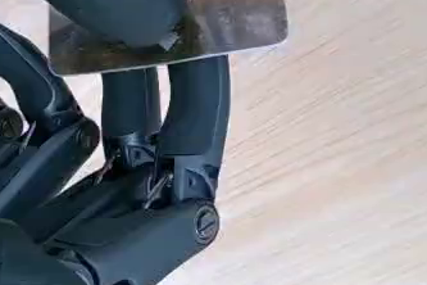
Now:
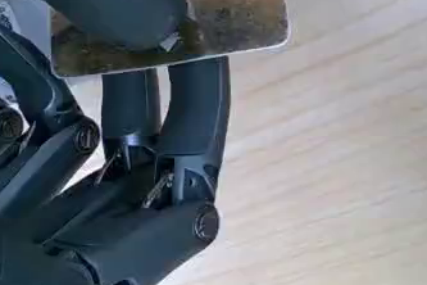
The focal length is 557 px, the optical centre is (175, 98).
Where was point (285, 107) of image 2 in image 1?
out of view
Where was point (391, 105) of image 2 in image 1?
out of view
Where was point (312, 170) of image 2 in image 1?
out of view
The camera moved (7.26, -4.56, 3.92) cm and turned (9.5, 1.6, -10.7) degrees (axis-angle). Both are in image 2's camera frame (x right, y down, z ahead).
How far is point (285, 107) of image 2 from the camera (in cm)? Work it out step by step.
In image 1: out of view, so can't triangulate
Estimated depth ≈ 18.9 cm
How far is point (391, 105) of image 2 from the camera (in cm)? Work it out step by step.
In image 1: out of view, so can't triangulate
Estimated depth ≈ 18.3 cm
